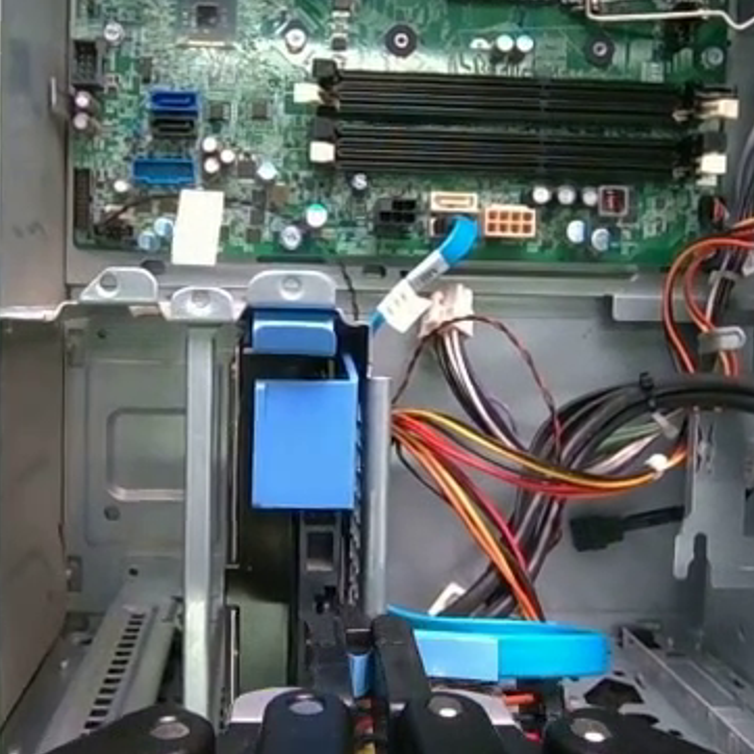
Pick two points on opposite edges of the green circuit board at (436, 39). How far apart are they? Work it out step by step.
Physical size ≈ 24.4 cm
Opposite edges: (71, 34), (725, 44)
Size in the image = sqrt((725 - 71)^2 + (44 - 34)^2) = 654 px
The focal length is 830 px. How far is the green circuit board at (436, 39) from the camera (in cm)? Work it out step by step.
Depth = focal length * physical size / size in the image = 830 * 24.4 / 654 = 31.0 cm
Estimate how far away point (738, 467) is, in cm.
27.5
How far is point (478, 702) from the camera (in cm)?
11.3
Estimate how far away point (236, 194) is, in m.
0.304
